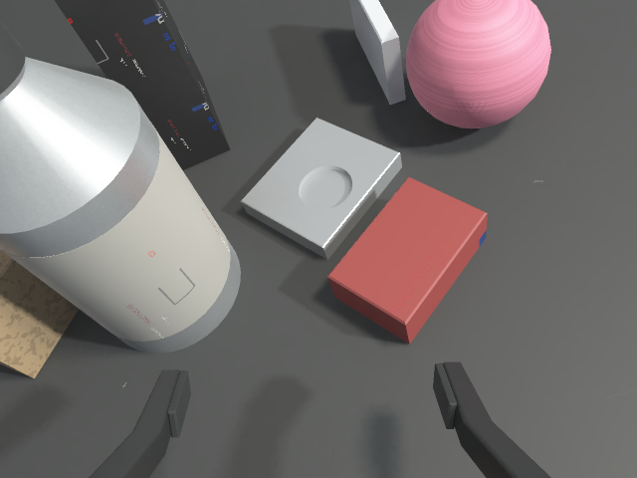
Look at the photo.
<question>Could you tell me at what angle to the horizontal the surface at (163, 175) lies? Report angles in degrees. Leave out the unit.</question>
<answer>90</answer>
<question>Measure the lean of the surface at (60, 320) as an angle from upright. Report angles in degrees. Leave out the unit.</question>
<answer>0</answer>
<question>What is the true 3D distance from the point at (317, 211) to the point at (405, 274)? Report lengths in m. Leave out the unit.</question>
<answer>0.060</answer>
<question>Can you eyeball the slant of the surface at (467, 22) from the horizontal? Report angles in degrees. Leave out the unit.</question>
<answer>23</answer>
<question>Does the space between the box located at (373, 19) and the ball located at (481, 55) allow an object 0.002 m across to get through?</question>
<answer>Yes</answer>
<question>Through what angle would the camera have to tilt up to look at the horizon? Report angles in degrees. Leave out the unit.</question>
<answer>55</answer>
